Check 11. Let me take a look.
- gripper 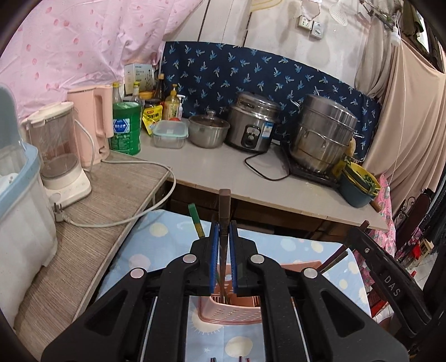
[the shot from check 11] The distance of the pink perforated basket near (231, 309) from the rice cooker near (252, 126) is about 67.7 centimeters.
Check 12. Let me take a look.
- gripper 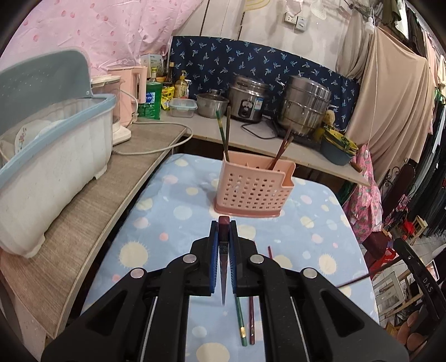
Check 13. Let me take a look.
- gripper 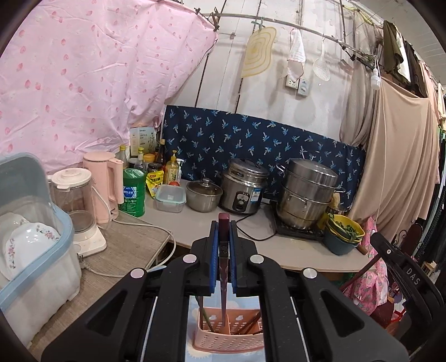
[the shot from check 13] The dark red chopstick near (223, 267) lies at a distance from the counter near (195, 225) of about 63.7 centimeters.
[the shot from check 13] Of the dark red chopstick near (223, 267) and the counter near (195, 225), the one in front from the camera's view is the dark red chopstick.
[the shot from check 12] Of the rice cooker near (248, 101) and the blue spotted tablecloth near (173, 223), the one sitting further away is the rice cooker.
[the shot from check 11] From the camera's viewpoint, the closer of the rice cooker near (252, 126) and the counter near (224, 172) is the counter.
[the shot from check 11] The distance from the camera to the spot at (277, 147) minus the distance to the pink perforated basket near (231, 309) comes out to 80.9 centimeters.
